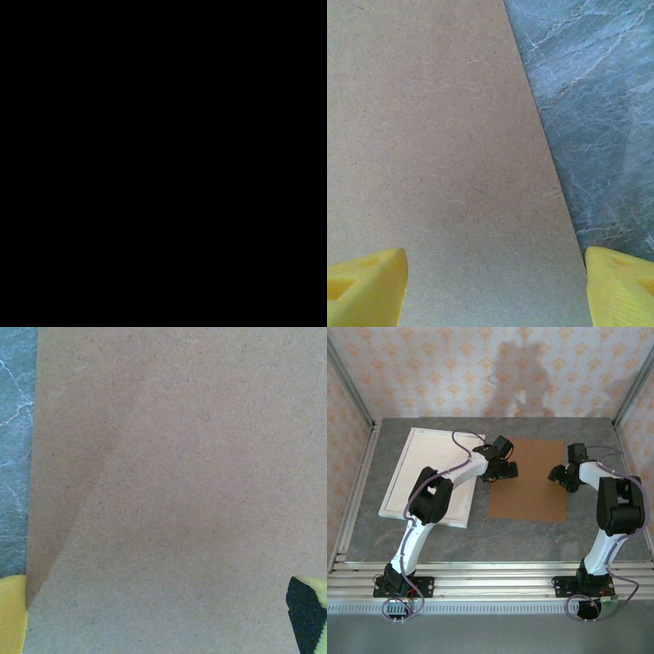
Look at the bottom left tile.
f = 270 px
Along the gripper's pointing direction, would the brown board at (208, 477) lie beyond a 0.65 in advance? Write 1 for yes and 0 for no. 1
lateral offset of the brown board at (208, 477) from the gripper fingers, in inches? Use a full sentence. The lateral offset of the brown board at (208, 477) from the gripper fingertips is 0.6 in right.
What vertical jog, in the gripper's frame, puts the fingertips in line with the brown board at (208, 477), in inches? Use a full sentence. In the end effector frame, the vertical misalignment between the approach axis and the brown board at (208, 477) is 1.2 in up.
